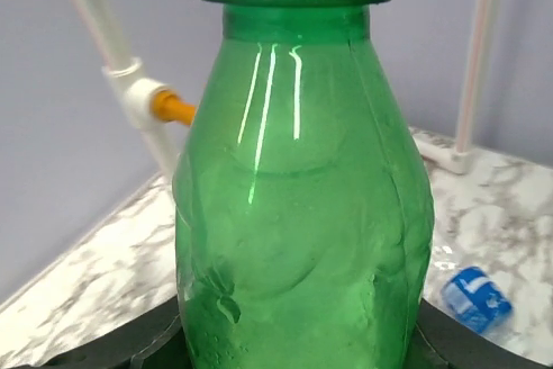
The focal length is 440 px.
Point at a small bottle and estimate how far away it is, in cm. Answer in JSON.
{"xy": [461, 288], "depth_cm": 52.4}
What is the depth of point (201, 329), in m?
0.09
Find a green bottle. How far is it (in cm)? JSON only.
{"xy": [304, 221], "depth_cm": 7.2}
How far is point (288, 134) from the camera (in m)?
0.07
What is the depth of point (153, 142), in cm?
45.8
